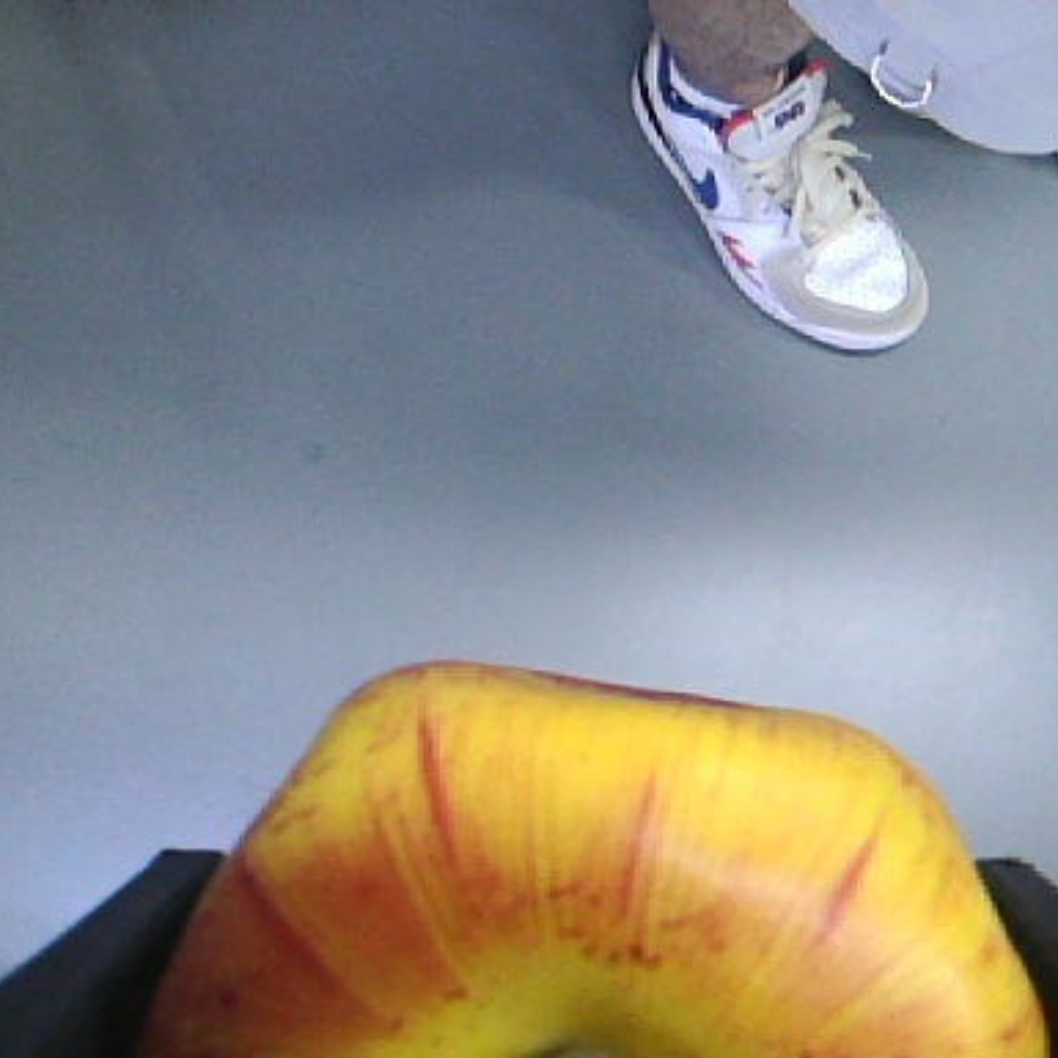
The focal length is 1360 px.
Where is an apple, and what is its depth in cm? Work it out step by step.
Location: (583, 1001)
Opposite edges: (158, 990), (1031, 990)
Size in the image = 1031 - 158 = 873 px
Physical size ~ 6.4 cm
Depth = focal length * physical size / size in the image = 1360 * 6.4 / 873 = 10.0 cm
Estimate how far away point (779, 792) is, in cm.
10.0
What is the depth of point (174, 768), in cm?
101.2
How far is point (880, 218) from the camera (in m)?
1.037
